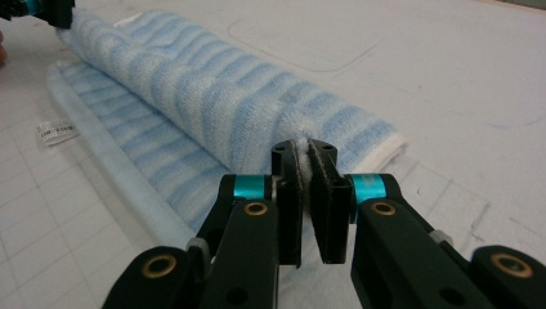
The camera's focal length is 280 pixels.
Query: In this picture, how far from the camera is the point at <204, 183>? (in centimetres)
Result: roughly 16.1 centimetres
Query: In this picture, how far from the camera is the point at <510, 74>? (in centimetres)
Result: roughly 21.8 centimetres
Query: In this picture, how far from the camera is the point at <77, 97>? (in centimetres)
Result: roughly 22.0 centimetres
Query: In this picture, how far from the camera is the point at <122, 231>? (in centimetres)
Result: roughly 14.5 centimetres
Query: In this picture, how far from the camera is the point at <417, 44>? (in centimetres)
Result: roughly 25.5 centimetres
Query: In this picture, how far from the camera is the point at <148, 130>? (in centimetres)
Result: roughly 19.2 centimetres
